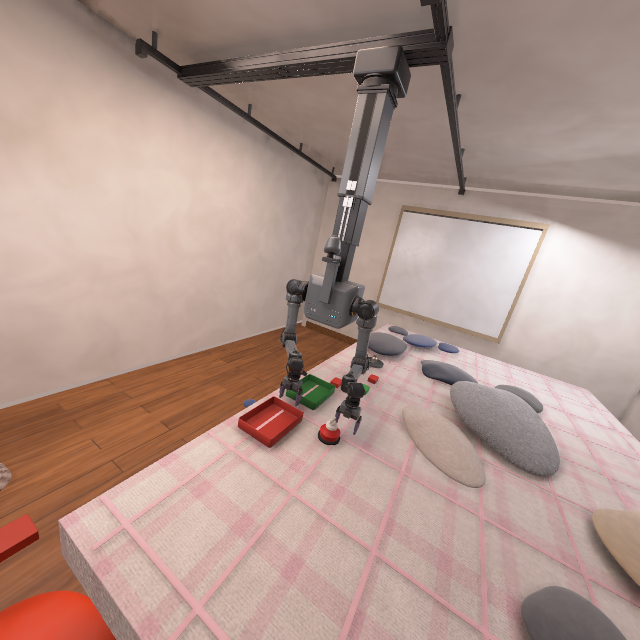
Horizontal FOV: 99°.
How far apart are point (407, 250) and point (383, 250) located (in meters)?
0.35

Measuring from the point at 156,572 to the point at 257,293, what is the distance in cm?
329.7

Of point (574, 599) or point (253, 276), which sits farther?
point (253, 276)

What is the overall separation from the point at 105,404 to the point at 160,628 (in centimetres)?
193.5

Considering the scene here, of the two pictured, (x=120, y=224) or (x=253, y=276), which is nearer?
(x=120, y=224)

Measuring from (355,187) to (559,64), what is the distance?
1135mm

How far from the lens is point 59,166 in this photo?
1.75 meters

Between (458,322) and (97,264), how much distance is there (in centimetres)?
387.1

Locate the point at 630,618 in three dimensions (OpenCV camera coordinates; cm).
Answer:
(94.3, 90.7, 81.9)

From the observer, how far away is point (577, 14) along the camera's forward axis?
41.94 inches

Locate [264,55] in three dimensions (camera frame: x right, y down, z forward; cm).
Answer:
(-32.6, -155.3, 158.3)

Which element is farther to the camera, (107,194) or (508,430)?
(107,194)

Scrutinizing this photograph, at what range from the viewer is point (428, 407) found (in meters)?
1.77

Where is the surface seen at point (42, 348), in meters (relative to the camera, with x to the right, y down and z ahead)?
(-2.017, 0.207, 1.960)

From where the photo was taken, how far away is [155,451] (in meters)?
1.75

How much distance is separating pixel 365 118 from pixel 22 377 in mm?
2793

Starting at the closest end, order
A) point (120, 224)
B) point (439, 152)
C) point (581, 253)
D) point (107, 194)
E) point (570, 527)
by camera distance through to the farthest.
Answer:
point (570, 527)
point (107, 194)
point (120, 224)
point (439, 152)
point (581, 253)

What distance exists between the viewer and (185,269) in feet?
8.97

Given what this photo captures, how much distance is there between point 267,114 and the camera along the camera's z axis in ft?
8.61

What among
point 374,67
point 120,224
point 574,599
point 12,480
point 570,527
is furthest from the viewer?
point 120,224

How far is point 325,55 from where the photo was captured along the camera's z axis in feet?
4.64

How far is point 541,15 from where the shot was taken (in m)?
1.10

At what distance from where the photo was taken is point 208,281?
3.02 m
